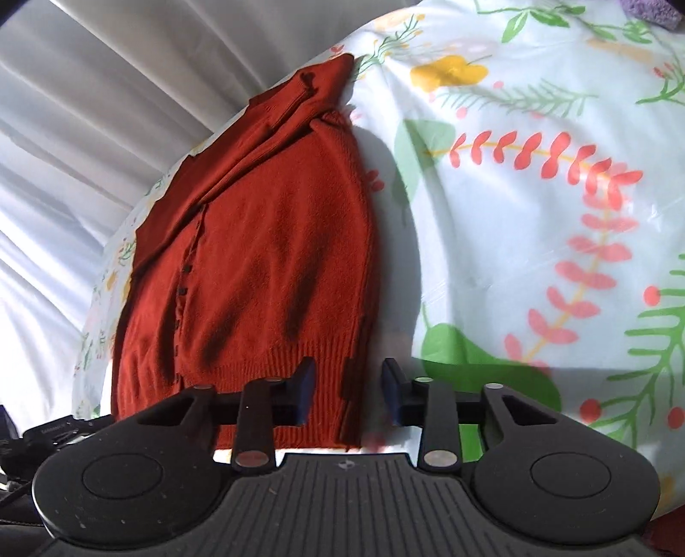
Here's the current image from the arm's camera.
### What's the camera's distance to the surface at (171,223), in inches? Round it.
17 inches

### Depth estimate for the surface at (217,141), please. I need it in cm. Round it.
47 centimeters

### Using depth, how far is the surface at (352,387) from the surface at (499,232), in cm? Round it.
11 centimeters

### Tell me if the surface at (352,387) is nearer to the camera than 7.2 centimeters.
nope

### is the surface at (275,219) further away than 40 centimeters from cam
nope

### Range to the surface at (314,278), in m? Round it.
0.20 meters

